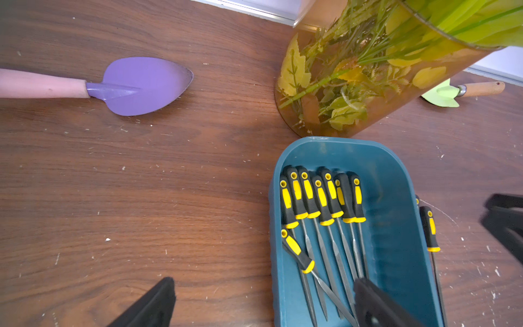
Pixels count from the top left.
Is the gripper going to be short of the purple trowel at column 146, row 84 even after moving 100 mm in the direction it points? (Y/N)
Y

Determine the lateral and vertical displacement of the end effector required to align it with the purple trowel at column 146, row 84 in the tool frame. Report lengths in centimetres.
left 14.1, up 8.1

